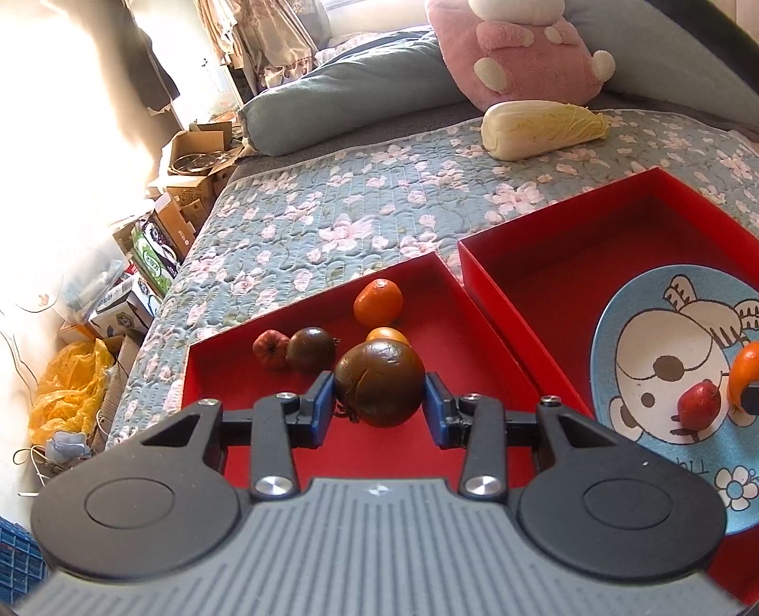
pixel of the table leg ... No table leg visible.
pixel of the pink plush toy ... <516, 51>
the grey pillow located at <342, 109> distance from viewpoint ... 62.5 cm.
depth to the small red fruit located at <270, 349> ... 26.5 cm.
